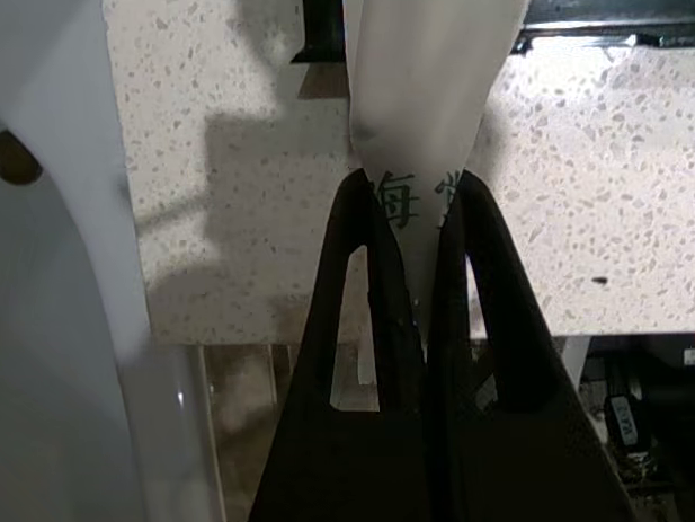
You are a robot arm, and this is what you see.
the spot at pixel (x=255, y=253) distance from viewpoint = 34.7 centimetres
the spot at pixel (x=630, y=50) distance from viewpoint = 29.5 centimetres
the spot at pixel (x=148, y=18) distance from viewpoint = 31.9 centimetres
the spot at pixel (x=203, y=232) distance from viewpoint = 34.7 centimetres
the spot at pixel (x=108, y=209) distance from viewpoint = 57.2 centimetres
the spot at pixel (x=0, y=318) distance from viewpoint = 103.8 centimetres
